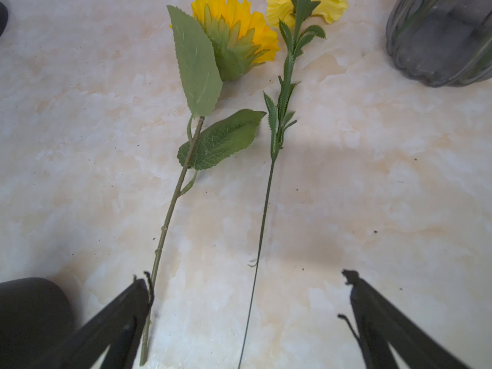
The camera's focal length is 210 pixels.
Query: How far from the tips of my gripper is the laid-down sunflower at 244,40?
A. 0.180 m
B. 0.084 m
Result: A
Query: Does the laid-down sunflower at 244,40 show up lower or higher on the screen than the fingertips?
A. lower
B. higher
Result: B
